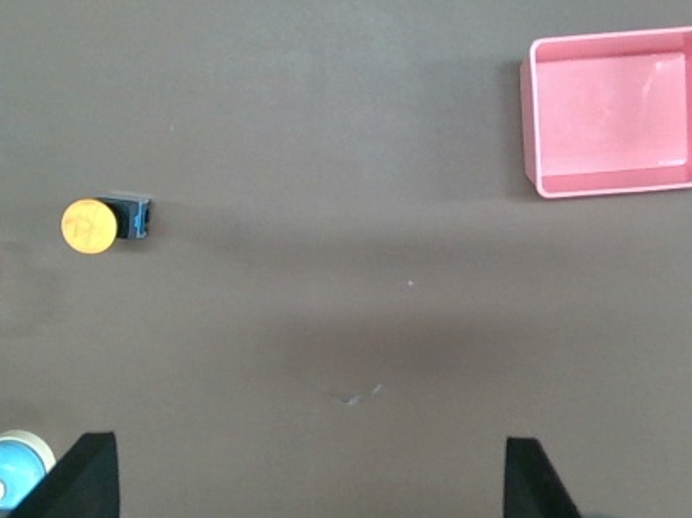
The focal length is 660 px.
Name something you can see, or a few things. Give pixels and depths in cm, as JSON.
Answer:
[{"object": "pink box", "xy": [638, 180], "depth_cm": 48.2}, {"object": "yellow button", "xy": [99, 225], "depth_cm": 46.4}]

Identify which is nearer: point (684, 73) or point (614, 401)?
point (684, 73)

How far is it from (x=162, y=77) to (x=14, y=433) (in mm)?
331

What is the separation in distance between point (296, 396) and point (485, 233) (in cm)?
20.8

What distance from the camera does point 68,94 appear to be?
523mm

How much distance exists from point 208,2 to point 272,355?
0.290 meters

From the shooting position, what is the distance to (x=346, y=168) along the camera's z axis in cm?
52.4

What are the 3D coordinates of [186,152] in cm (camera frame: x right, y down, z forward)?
(-12.8, -8.6, 52.8)

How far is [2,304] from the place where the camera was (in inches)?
22.04

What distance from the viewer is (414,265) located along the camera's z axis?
53.6 centimetres

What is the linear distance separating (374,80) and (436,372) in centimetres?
24.4

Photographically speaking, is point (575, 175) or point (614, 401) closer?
point (575, 175)

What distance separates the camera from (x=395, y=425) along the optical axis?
56.2 centimetres

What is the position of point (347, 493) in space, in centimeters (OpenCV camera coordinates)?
(0.2, 20.0, 57.6)

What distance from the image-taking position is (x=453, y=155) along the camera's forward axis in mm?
517

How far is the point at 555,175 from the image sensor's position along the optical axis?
51.4cm

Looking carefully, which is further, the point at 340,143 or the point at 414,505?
the point at 414,505

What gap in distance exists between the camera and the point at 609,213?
0.520 m
